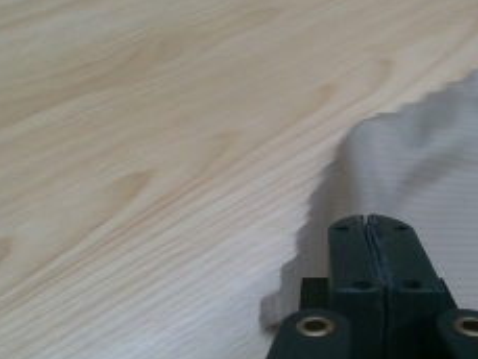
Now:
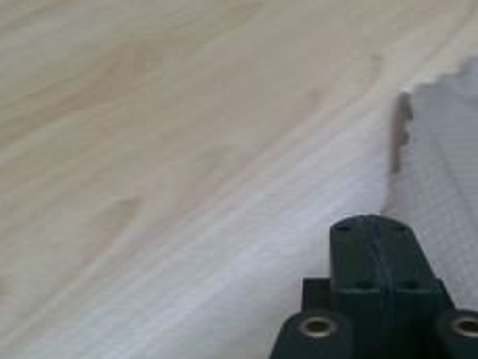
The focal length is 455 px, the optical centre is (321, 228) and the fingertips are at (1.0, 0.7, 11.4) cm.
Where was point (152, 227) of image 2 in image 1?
[162, 198]
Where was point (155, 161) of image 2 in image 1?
[170, 139]
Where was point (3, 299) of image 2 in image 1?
[9, 255]
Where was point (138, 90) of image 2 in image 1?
[159, 76]
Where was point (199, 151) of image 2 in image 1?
[213, 133]
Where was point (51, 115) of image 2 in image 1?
[74, 93]
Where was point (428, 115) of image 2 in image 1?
[433, 118]
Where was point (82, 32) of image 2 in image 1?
[110, 23]
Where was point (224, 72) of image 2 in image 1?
[241, 65]
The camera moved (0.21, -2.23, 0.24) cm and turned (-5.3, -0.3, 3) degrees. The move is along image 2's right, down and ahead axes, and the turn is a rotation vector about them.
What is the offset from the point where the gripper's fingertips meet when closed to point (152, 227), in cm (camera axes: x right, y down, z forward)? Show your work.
Same point in image 1: (162, 198)
Lens distortion: small
With the camera's turn undone = (162, 198) rotated by (5.3, 0.3, -3) degrees = (161, 164)
Shift in y = 164 - 227 = -63 px
Pixels from centre = 164 - 228 = -64 px
Depth = (focal length × move down - pixels from centre × move ahead) / shift = (455 × (-2.23) - (-64) × 0.24) / (-63) = (-1014.65 - (-15.36)) / (-63) = -999.29 / (-63) = 15.9 cm
Right of the camera = (x - centre x) × depth / focal length = (152 - 321) × 15.9 / 455 = -5.9 cm
Down from the camera = (y - centre y) × depth / focal length = (227 - 228) × 15.9 / 455 = 0.0 cm
Offset = (right, down, depth) - fingertips = (-5.9, 0.0, 15.9) - (1.0, 0.7, 11.4) = (-6.9, -0.7, 4.5) cm
Would closing now pinch that exact spot? no
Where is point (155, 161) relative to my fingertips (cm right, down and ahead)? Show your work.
Same point in image 1: (170, 139)
Lens distortion: small
With the camera's turn undone = (170, 139) rotated by (5.3, 0.3, -3) degrees = (164, 103)
Shift in y = 103 - 161 = -58 px
Pixels from centre = 103 - 228 = -125 px
Depth = (focal length × move down - pixels from centre × move ahead) / shift = (455 × (-2.23) - (-125) × 0.24) / (-58) = (-1014.65 - (-30)) / (-58) = -984.65 / (-58) = 17.0 cm
Right of the camera = (x - centre x) × depth / focal length = (155 - 321) × 17.0 / 455 = -6.2 cm
Down from the camera = (y - centre y) × depth / focal length = (161 - 228) × 17.0 / 455 = -2.5 cm
Offset = (right, down, depth) - fingertips = (-6.2, -2.5, 17.0) - (1.0, 0.7, 11.4) = (-7.2, -3.2, 5.6) cm
Would closing now pinch that exact spot? no
